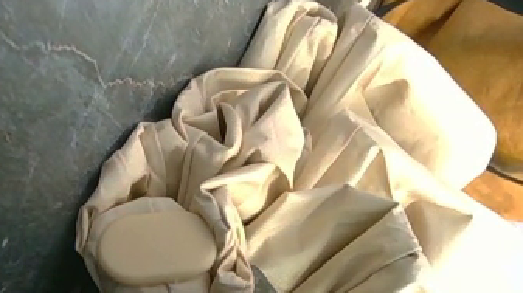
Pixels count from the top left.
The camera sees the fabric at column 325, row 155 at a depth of 16 cm.
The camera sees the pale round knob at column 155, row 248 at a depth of 11 cm.
